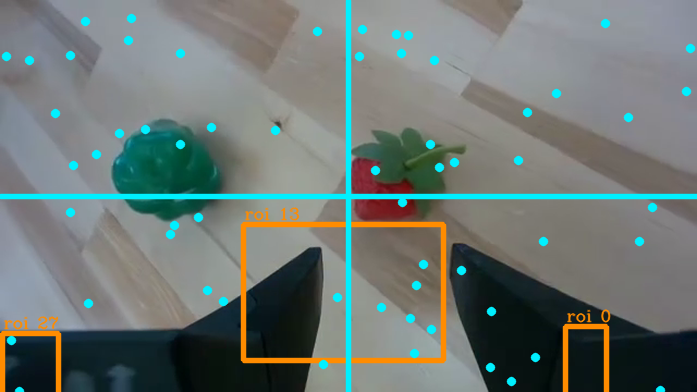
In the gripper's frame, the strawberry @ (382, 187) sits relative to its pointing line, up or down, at 1.4 centimetres up.
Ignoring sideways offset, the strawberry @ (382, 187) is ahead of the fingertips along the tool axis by 3.0 centimetres.
